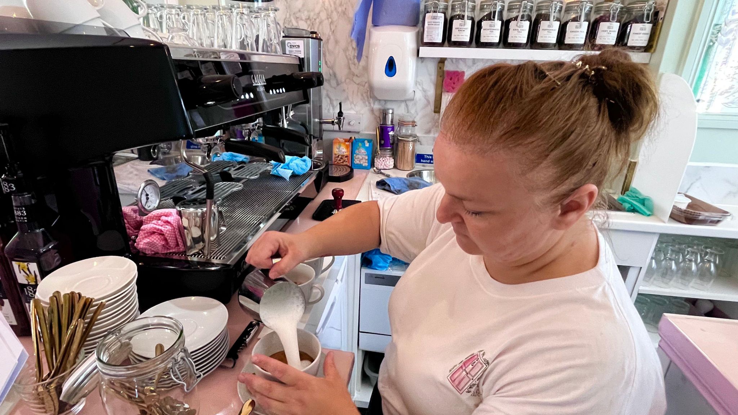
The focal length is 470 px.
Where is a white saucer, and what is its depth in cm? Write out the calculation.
Location: (90, 277)
Edge pixels: (36, 288), (136, 270)
Size in the image = √((136 - 36)² + (288 - 270)²) = 102 px
Real size ≈ 14.7 cm
Depth = focal length × real size / size in the image = 470 × 14.7 / 102 = 67.7 cm
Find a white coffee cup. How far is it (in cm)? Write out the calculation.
Location: (277, 346)
Edge pixels: (251, 353), (321, 349)
Size in the image = √((321 - 251)² + (353 - 349)²) = 70 px
Real size ≈ 10.5 cm
Depth = focal length × real size / size in the image = 470 × 10.5 / 70 = 70.5 cm
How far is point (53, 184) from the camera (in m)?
0.688
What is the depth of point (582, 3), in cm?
145.9
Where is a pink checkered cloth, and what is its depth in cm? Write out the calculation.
Location: (155, 230)
Edge pixels: (123, 219), (183, 241)
Size in the image = √((183 - 123)² + (241 - 219)²) = 64 px
Real size ≈ 11.3 cm
Depth = focal length × real size / size in the image = 470 × 11.3 / 64 = 83.0 cm
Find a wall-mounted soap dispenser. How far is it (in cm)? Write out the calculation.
Location: (392, 61)
Edge pixels: (392, 26), (392, 99)
Size in the image = 99 - 26 = 73 px
Real size ≈ 25.0 cm
Depth = focal length × real size / size in the image = 470 × 25.0 / 73 = 161.0 cm
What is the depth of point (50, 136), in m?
0.630
